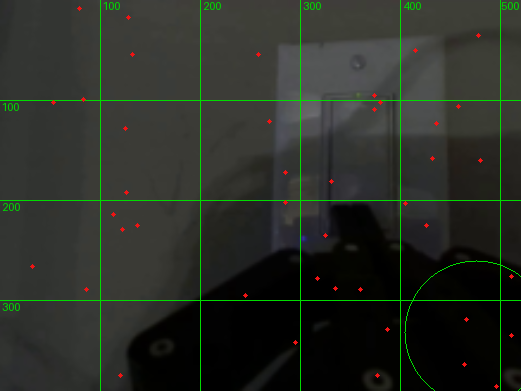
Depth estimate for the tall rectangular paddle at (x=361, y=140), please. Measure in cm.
Its depth is about 18.5 cm.
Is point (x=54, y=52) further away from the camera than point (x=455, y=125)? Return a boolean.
true
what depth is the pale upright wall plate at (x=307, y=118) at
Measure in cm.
Roughly 19.3 cm.
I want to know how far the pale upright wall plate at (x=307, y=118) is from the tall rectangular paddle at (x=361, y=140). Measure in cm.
Straight line: 2.8 cm.
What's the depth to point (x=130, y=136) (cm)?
Somewhere near 21.8 cm.
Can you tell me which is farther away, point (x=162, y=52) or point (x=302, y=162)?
It would be point (x=162, y=52).
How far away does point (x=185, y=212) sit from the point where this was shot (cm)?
20.4 cm or so.
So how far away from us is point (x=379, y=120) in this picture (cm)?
Roughly 18.4 cm.
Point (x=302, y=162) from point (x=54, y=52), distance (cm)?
My estimate is 16.2 cm.
